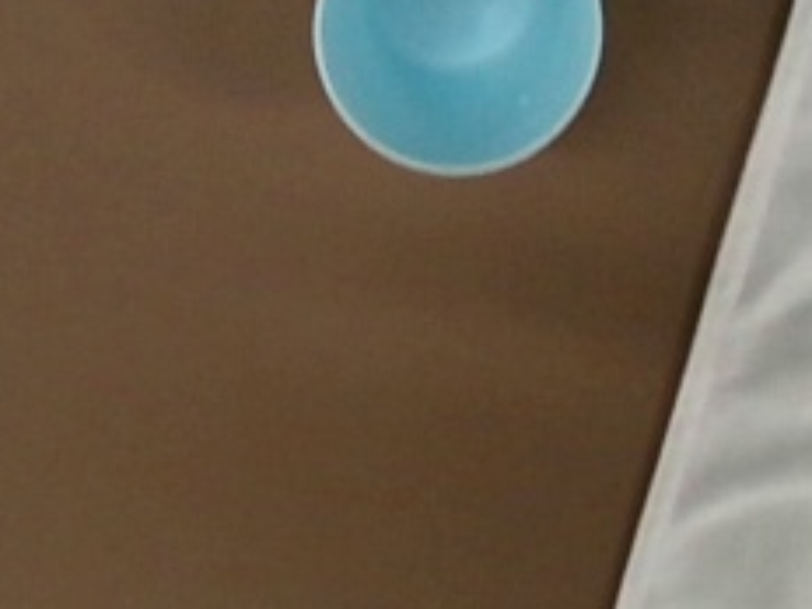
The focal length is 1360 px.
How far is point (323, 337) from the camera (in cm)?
47.7
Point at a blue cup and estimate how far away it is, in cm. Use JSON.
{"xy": [456, 15], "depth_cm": 42.0}
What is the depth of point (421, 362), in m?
0.479
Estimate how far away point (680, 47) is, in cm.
44.3
